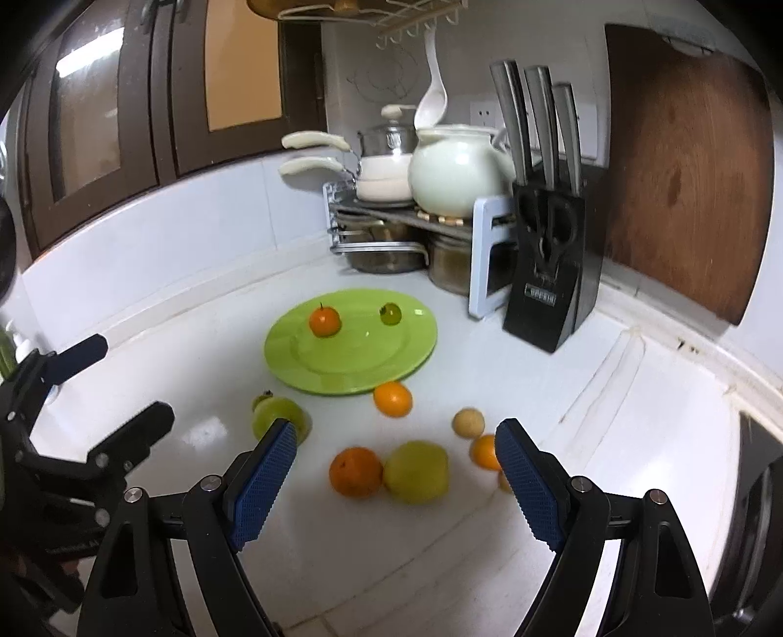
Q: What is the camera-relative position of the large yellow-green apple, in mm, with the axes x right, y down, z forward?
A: 14, 93, 193
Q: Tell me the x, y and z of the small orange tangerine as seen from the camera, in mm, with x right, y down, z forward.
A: -91, -21, 380
